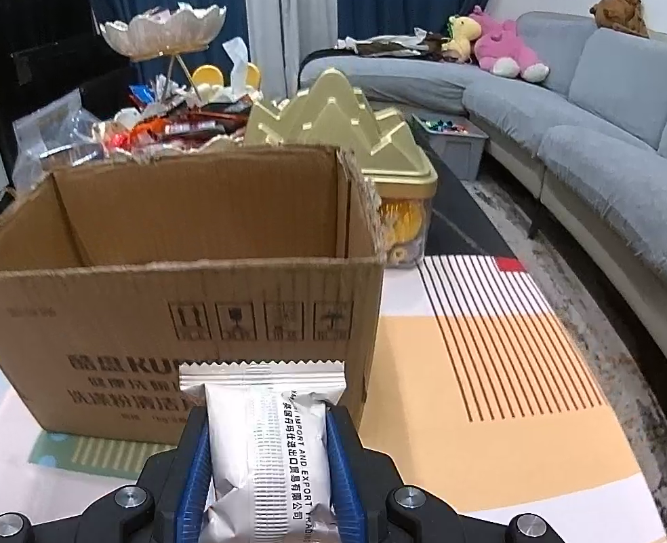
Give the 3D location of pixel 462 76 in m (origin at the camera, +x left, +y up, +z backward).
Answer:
(-0.632, 0.915, -1.759)

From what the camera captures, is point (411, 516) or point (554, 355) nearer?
point (411, 516)

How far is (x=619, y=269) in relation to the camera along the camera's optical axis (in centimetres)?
85.4

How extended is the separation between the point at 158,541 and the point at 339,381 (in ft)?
0.243

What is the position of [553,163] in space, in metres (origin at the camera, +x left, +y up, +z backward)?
(-0.651, 0.319, -1.077)

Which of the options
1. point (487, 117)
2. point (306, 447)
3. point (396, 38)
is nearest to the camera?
point (306, 447)

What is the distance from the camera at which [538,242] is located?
4.298 feet

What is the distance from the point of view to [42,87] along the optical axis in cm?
135.4

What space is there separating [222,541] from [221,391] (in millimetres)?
41

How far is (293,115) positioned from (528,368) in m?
0.312

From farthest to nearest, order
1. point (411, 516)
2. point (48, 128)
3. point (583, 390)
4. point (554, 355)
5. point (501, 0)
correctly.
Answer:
1. point (501, 0)
2. point (48, 128)
3. point (554, 355)
4. point (583, 390)
5. point (411, 516)

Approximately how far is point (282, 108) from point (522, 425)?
35.9cm

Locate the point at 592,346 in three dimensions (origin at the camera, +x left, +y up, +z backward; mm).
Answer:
(-667, -171, -906)

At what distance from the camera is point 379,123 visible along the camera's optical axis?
15.43 inches

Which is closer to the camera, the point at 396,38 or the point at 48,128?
the point at 48,128

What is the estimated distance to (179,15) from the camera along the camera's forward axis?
18.35 inches

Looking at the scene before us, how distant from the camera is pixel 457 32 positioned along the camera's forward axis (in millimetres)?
2146

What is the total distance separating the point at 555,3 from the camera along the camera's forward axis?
2001mm

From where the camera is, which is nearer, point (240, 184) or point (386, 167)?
point (240, 184)

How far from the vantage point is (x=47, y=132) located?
1.602ft

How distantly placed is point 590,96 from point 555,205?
88.0 cm

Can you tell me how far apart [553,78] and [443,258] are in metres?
1.991

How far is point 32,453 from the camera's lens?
0.225 m
